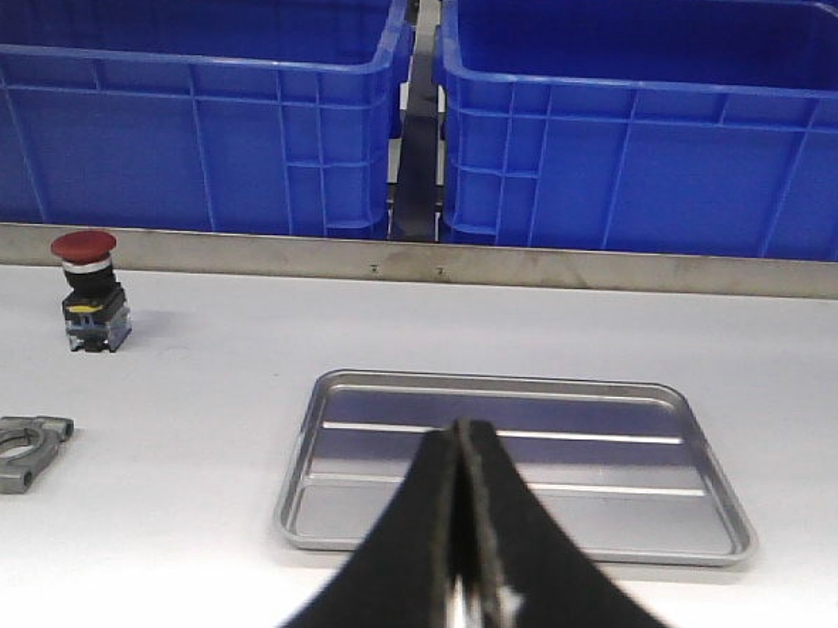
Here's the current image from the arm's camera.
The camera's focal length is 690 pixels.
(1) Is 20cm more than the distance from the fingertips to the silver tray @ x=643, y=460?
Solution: nope
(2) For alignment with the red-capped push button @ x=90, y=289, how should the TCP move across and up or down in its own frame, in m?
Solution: The gripper should go 0.228m left and 0.085m down.
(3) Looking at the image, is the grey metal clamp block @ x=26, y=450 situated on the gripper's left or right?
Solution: The grey metal clamp block @ x=26, y=450? left.
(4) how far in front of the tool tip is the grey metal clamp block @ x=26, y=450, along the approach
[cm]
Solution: The grey metal clamp block @ x=26, y=450 is 22.7cm ahead.
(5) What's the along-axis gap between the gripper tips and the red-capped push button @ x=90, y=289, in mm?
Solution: Roughly 319mm.
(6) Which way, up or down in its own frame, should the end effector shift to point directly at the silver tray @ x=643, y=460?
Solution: It's down in the gripper's frame.
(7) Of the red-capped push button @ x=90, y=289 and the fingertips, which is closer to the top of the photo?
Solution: The red-capped push button @ x=90, y=289 is closer to the top edge than the fingertips.
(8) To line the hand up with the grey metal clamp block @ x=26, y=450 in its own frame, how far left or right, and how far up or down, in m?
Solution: Move the gripper 0.229m left and 0.142m down.
